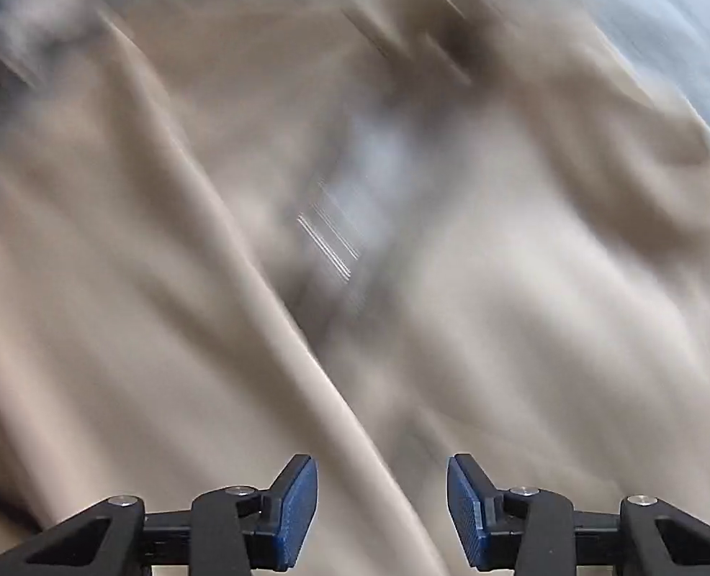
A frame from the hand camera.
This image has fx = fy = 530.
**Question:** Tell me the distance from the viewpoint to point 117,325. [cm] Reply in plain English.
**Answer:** Point 117,325 has a depth from the camera of 25.8 cm.

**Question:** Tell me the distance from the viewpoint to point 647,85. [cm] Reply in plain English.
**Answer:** Point 647,85 has a depth from the camera of 27.8 cm.

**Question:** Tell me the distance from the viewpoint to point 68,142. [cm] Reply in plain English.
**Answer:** Point 68,142 has a depth from the camera of 30.1 cm.

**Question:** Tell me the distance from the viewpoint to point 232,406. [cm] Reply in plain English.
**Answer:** Point 232,406 has a depth from the camera of 23.9 cm.

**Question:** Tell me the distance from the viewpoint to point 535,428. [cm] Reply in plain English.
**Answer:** Point 535,428 has a depth from the camera of 23.2 cm.

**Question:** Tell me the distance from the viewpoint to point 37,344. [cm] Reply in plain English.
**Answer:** Point 37,344 has a depth from the camera of 25.2 cm.

